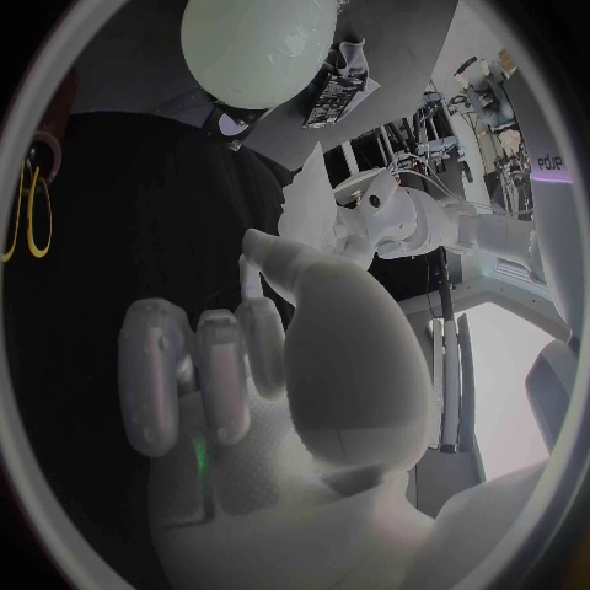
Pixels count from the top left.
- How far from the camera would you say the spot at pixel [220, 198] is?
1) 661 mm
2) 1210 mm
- 1) 661 mm
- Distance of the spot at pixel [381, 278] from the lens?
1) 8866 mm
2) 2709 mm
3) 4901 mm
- 2) 2709 mm
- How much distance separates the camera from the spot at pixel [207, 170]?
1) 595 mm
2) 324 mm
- 1) 595 mm
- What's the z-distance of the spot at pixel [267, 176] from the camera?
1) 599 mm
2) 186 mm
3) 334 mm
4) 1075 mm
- 4) 1075 mm
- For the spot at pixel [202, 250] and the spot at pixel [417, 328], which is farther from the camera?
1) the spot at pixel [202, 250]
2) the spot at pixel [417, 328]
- 2) the spot at pixel [417, 328]
